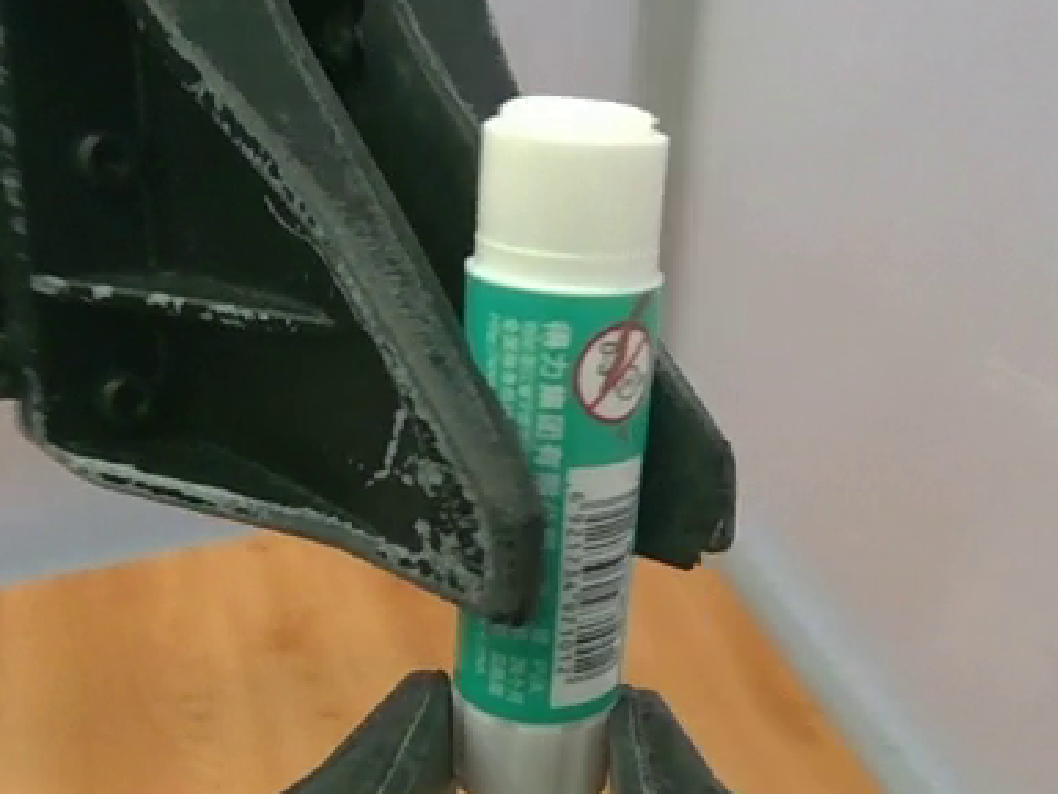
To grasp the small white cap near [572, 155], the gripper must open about 0.02 meters.
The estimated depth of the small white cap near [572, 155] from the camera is 0.11 meters.
